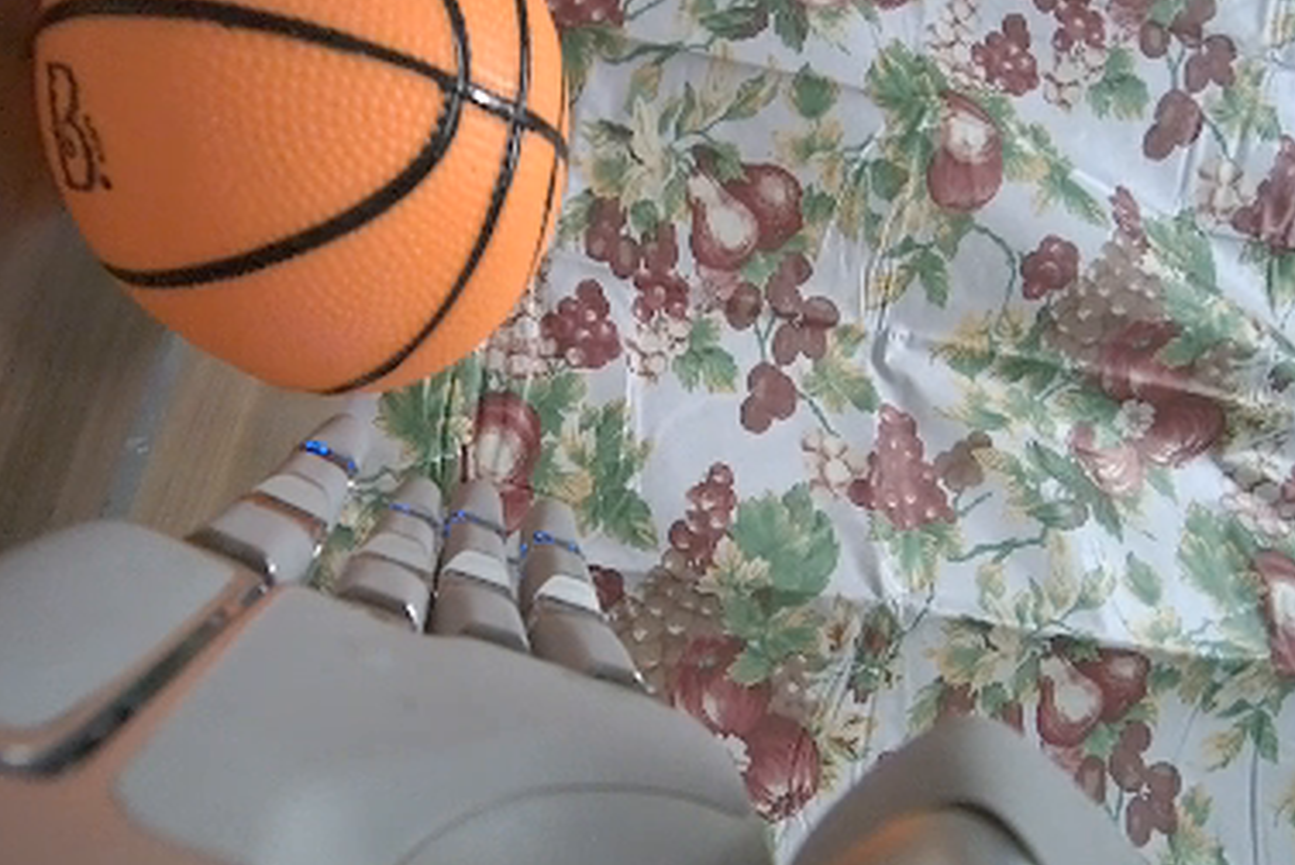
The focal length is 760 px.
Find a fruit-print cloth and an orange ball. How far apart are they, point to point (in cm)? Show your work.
Fruit-print cloth: pixel (972, 373), depth ≈ 59.1 cm
Orange ball: pixel (297, 60), depth ≈ 12.8 cm
Difference in the image plane ≈ 33.4 cm
Depth difference = 59.1 - 12.8 = 46.3 cm
Distance = sqrt(difference in the image plane^2 + depth difference^2) = sqrt(33.4^2 + 46.3^2) = 57.1 cm
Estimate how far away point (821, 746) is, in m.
0.532
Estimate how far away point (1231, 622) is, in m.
0.562
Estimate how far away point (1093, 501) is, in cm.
57.6
